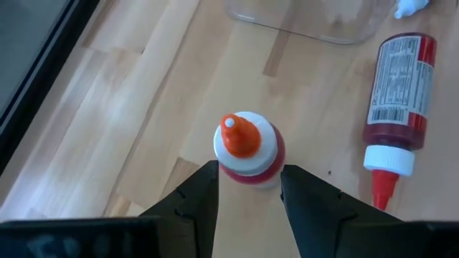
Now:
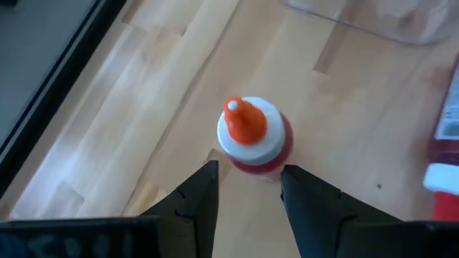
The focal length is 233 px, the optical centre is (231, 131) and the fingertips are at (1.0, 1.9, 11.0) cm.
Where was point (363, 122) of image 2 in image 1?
[310, 117]
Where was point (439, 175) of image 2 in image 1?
[374, 156]
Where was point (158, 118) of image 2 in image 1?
[125, 134]
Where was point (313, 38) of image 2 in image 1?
[259, 46]
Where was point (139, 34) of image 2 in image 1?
[100, 57]
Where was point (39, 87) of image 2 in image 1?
[3, 113]
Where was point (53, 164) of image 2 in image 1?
[22, 192]
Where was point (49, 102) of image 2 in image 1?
[13, 130]
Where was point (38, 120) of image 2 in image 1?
[2, 148]
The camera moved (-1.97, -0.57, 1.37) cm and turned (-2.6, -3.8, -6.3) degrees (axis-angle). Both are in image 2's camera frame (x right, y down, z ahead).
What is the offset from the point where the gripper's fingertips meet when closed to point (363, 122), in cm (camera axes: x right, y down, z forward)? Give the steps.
In image 1: (310, 117)
Lens distortion: small
With the camera's turn undone = (310, 117) rotated by (2.6, 3.8, 6.3) degrees = (330, 116)
Parallax in x = 330 - 363 = -33 px
Pixels from centre = 330 - 231 = 99 px
Depth = (focal length * move right - pixels from centre * move ahead) / parallax = (233 * (-1.97) - 99 * 1.37) / (-33) = (-459.01 - 135.63) / (-33) = -594.64 / (-33) = 18.0 cm
Right of the camera = (x - centre x) * depth / focal length = (363 - 231) * 18.0 / 233 = 10.2 cm
Down from the camera = (y - centre y) * depth / focal length = (122 - 131) * 18.0 / 233 = -0.7 cm
Offset = (right, down, depth) - fingertips = (10.2, -0.7, 18.0) - (1.0, 1.9, 11.0) = (9.2, -2.6, 7.0) cm
Between the fingers? no
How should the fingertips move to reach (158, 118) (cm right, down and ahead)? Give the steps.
In image 1: (125, 134)
Lens distortion: small, but there's too little parallax to triangulate reliably
Depth ~ 21.9 cm
Right of the camera = (x - centre x) * depth / focal length = (158 - 231) * 21.9 / 233 = -6.9 cm
Down from the camera = (y - centre y) * depth / focal length = (118 - 131) * 21.9 / 233 = -1.2 cm
Offset = (right, down, depth) - fingertips = (-6.9, -1.2, 21.9) - (1.0, 1.9, 11.0) = (-7.9, -3.1, 10.9) cm
Between the fingers? no
